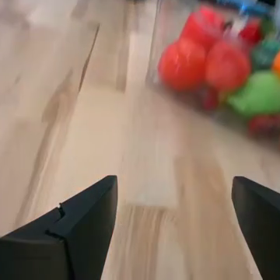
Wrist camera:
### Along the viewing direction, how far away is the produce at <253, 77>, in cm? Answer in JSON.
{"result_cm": 25}

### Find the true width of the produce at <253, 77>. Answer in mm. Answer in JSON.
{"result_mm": 53}

